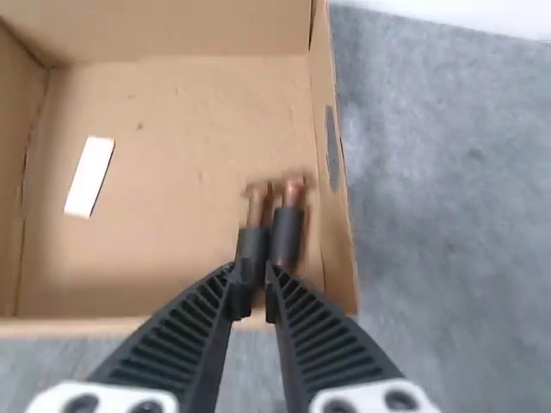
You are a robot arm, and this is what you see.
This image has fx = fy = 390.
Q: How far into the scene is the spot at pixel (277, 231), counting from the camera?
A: 0.220 m
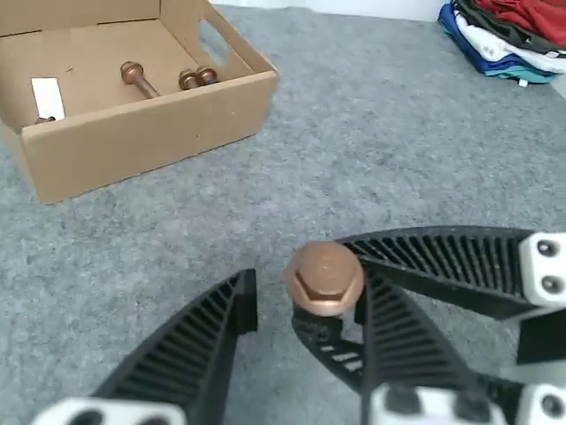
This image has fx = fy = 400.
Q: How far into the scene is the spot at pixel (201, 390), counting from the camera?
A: 0.080 m
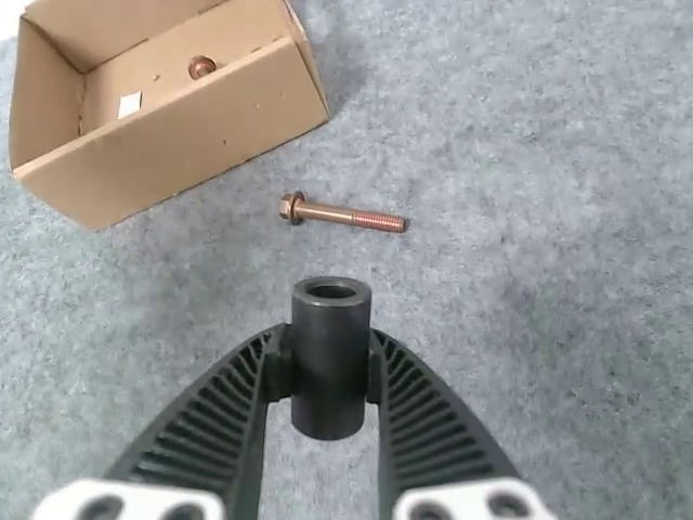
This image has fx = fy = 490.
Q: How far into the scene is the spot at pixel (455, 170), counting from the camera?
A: 0.290 m
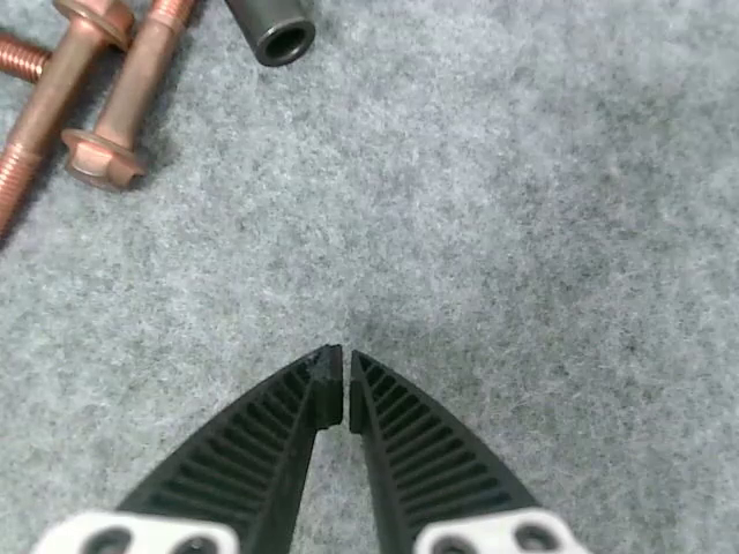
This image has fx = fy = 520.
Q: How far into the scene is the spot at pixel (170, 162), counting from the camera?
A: 0.144 m
